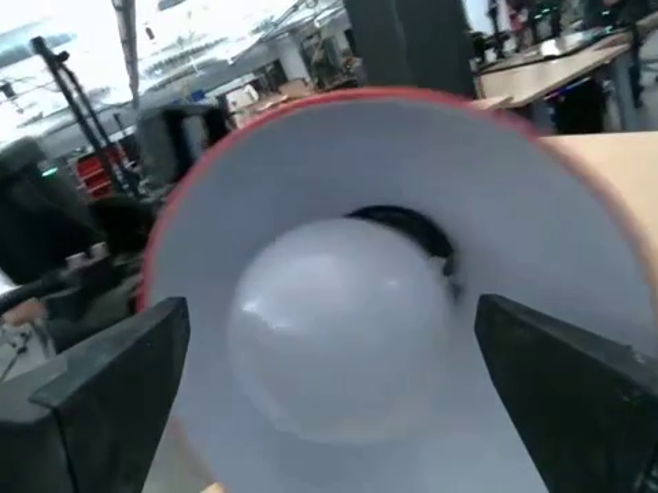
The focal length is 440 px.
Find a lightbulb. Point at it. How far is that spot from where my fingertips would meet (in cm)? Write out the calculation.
Where the fingertips would meet: at (339, 321), depth ≈ 10.9 cm
Lightbulb: at (339, 329), depth ≈ 11.6 cm
Forward = object depth - fingertip depth = 11.6 - 10.9 = 0.7 cm
Right of the fingertips ≈ 0.1 cm
Down from the fingertips ≈ 0.3 cm
Distance = sqrt(forward^2 + right^2 + down^2) = sqrt(0.7^2 + 0.1^2 + 0.3^2) = 0.8 cm
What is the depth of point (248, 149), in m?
0.117
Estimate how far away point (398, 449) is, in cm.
13.6
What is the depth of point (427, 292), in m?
0.121
